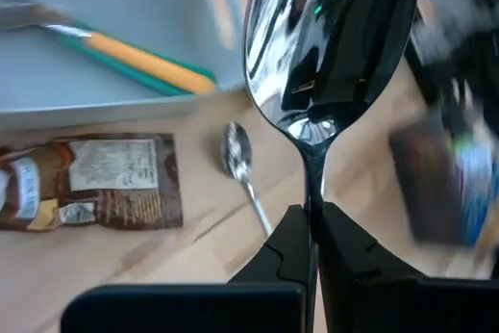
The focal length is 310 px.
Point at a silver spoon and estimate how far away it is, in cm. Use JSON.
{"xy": [236, 141], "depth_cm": 27.6}
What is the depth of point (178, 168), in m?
0.265
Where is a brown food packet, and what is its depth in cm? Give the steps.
Location: (78, 180)
Opposite edges: (80, 136), (81, 224)
Span in pixels = sqrt((81 - 80)^2 + (224 - 136)^2) = 88 px
True span: about 6.2 cm
Depth = focal length * true span / span in pixels = 310 * 6.2 / 88 = 21.8 cm
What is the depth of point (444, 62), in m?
0.486
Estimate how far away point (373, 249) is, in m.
0.071
